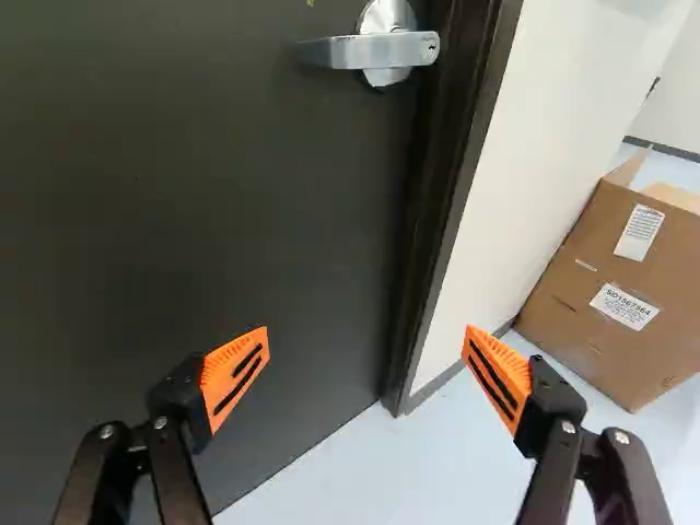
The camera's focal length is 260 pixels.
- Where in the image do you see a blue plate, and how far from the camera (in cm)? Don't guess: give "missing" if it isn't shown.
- missing
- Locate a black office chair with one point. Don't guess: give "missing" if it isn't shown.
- missing
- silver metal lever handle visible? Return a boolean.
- True
